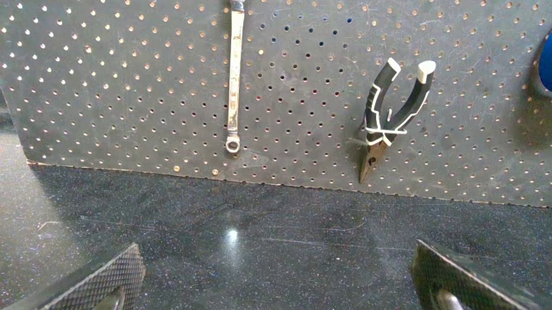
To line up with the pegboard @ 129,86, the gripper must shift left.
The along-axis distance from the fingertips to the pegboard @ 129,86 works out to 25.4 cm.
